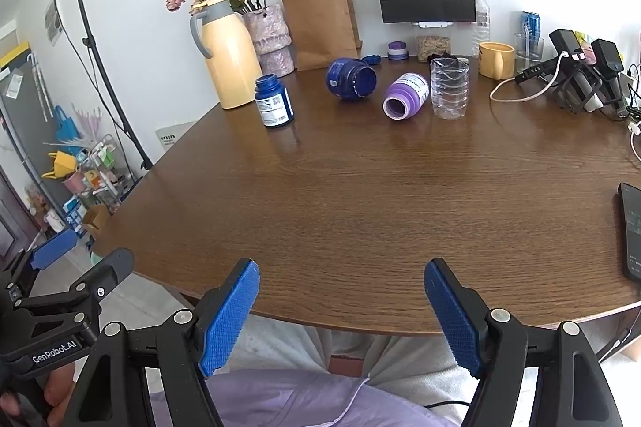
> Which piece, right or left, would the purple bottle at pixel [406, 95] land in if the picture were sliced top to bottom at a point between the small blue bottle at pixel [274, 102] and the purple bottle at pixel [406, 95]?
A. right
B. left
A
> To push the dark blue jar at pixel [351, 78] away from the yellow thermos jug at pixel [229, 52], which side of the dark blue jar at pixel [351, 78] does my hand go on, left or right, from the camera's view?
A. right
B. left
B
> If the photo is rotated 180 degrees, on which side of the dark blue jar at pixel [351, 78] does the yellow thermos jug at pixel [229, 52] appear, left or right?
A. left
B. right
B
